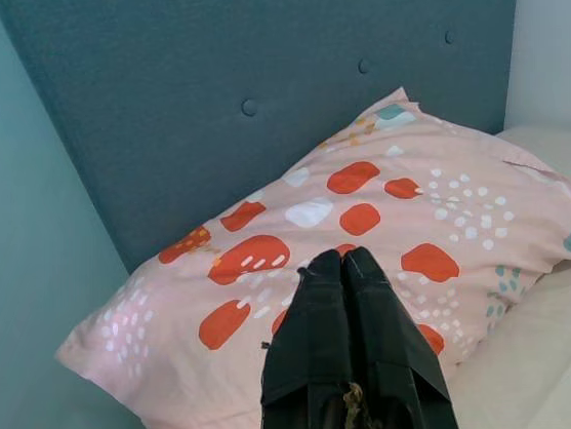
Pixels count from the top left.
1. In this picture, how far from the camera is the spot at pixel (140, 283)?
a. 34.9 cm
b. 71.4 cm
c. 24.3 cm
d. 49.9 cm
d. 49.9 cm
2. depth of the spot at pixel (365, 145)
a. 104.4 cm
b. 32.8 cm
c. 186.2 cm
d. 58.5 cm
d. 58.5 cm
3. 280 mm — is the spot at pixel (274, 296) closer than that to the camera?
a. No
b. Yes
a. No
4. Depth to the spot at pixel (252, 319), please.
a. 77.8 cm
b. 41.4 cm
b. 41.4 cm
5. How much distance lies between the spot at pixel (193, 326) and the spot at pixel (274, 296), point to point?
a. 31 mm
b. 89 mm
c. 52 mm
b. 89 mm
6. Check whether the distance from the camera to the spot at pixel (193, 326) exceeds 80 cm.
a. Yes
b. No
b. No
